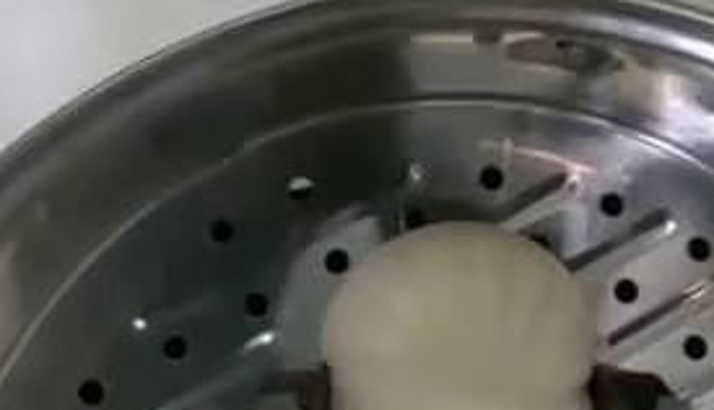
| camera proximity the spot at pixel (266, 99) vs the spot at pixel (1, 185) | the spot at pixel (1, 185) |
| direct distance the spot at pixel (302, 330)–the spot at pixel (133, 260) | 2 inches |
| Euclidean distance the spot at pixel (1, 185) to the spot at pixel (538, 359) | 5 inches |
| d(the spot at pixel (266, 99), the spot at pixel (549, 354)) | 4 inches |
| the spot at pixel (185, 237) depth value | 10 inches |
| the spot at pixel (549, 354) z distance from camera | 9 inches |
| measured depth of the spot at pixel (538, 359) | 9 inches |
